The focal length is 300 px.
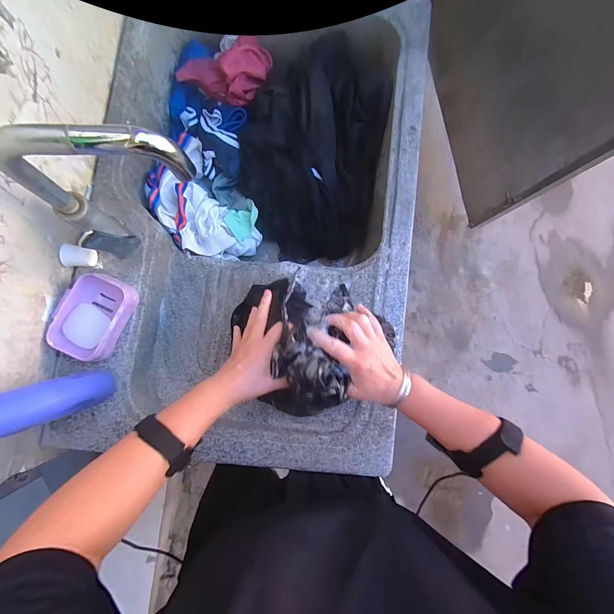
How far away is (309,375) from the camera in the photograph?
0.368 m

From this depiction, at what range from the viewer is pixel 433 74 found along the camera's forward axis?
1315 mm

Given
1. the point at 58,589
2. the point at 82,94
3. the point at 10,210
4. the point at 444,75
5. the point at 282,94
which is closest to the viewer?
the point at 58,589

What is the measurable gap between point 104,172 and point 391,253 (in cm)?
50.0

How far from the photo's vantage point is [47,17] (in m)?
0.377

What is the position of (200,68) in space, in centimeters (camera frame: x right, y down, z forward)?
(-21.0, -47.0, 59.2)

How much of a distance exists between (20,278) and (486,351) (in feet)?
5.029

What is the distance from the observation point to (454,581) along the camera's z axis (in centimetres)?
21.8

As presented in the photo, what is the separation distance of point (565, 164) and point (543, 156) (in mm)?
81

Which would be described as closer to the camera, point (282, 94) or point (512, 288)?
point (282, 94)

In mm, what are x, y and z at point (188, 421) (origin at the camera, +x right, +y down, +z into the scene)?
(-138, 134, 351)

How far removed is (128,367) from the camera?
18.88 inches

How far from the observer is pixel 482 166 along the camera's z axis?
46.50 inches

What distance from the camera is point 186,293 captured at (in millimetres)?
568

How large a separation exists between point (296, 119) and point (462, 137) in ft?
3.331

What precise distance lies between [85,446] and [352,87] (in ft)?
2.585

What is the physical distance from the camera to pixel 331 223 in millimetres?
630

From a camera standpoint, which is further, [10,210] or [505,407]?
[505,407]

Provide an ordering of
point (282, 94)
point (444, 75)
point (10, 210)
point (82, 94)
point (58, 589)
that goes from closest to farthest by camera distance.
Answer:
point (58, 589), point (10, 210), point (82, 94), point (282, 94), point (444, 75)

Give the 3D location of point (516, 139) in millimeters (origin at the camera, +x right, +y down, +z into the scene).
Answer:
(702, -561, 1008)

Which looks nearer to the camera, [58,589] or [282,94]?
[58,589]

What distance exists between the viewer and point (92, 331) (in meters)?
0.467

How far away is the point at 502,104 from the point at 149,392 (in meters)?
1.364
